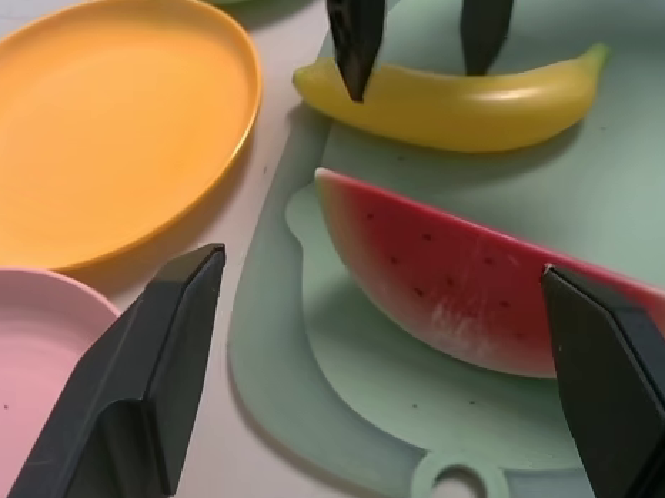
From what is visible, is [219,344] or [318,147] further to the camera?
[318,147]

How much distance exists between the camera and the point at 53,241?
0.29 metres

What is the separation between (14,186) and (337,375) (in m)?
0.22

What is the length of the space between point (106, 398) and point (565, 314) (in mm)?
87

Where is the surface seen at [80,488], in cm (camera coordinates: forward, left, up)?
(6.9, 3.1, -2.9)

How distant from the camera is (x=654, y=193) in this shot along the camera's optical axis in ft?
0.83

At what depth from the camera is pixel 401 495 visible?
199mm

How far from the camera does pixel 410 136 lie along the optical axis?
0.928 feet

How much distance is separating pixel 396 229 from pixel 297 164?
115 mm

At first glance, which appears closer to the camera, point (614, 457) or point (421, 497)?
point (614, 457)

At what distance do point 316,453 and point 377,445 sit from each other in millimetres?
24

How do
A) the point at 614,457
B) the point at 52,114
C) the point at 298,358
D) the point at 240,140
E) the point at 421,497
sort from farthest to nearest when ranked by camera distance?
1. the point at 52,114
2. the point at 240,140
3. the point at 298,358
4. the point at 421,497
5. the point at 614,457

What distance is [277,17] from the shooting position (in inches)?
14.40

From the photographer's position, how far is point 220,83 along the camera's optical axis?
0.33 metres

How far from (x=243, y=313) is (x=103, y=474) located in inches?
6.97

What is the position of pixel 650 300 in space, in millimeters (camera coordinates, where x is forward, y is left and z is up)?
(164, -93, -15)

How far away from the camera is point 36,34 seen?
1.200 ft

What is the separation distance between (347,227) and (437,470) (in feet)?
0.30

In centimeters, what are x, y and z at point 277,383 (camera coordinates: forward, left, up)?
(23.2, 2.2, -5.5)

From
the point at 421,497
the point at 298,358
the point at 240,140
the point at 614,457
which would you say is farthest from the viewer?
the point at 240,140

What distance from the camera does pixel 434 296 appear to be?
202 mm

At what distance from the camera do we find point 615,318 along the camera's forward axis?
9.7 cm

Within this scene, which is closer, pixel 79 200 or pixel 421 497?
pixel 421 497
